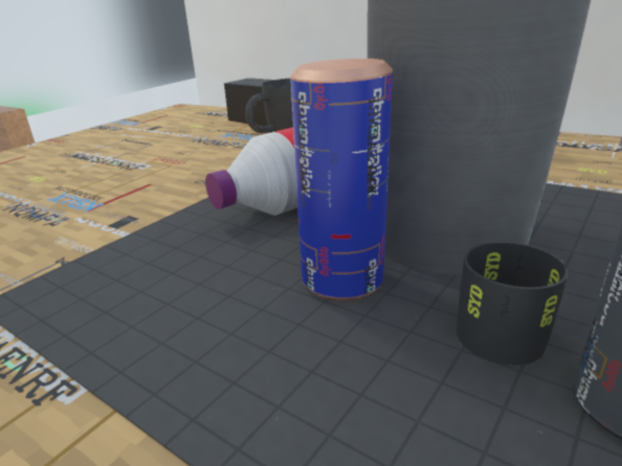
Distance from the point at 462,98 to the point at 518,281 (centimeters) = 10.2
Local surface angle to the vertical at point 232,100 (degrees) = 0
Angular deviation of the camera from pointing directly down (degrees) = 64
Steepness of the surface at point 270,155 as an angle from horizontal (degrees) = 49
